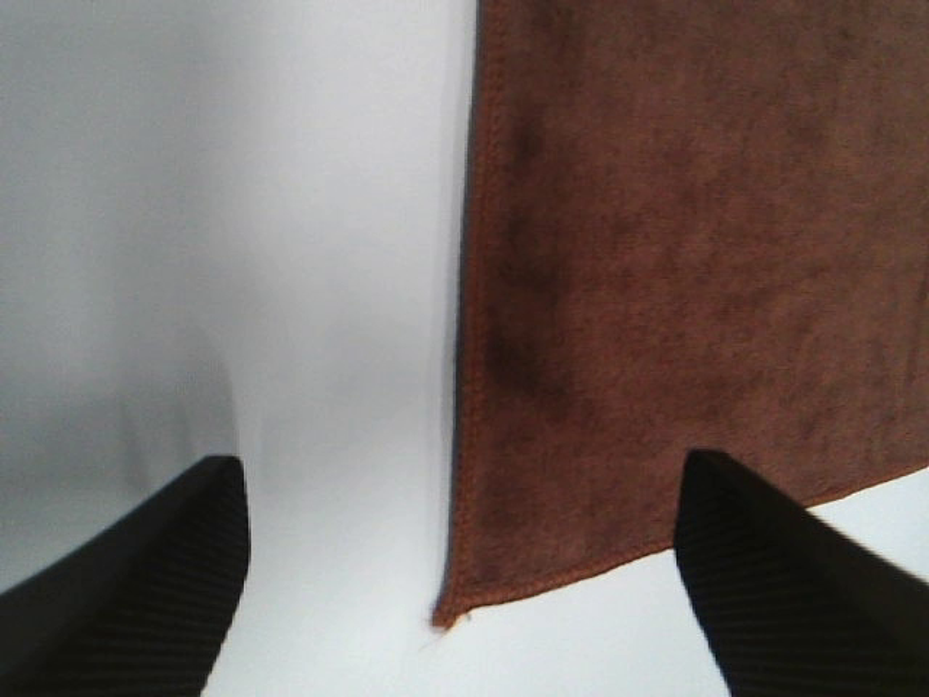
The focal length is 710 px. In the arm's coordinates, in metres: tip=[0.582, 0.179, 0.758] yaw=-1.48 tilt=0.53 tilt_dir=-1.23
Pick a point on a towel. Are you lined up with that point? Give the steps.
Towel: at (697, 262)
Going straight down, the gripper lands at: (380, 435)
Error right in the picture ≈ 0.090 m
Error up in the picture ≈ 0.031 m
Picture right, in the arm's axes = (cos(yaw), sin(yaw)) = (cos(-1.48), sin(-1.48)) = (0.091, -0.996)
Picture up, in the arm's axes = (-sin(yaw), cos(yaw)) = (0.996, 0.091)
Move = error right · picture right + error up · picture up = 0.090 · (0.091, -0.996) + 0.031 · (0.996, 0.091) = (0.039, -0.087) m
Goal = tip + move = (0.582, 0.179) + (0.039, -0.087) = (0.621, 0.092) m
Length of the move = √(0.039² + (-0.087)²) = 0.095 m
Lined up (within 0.02 m)? 0.095 ≥ 0.02, so no
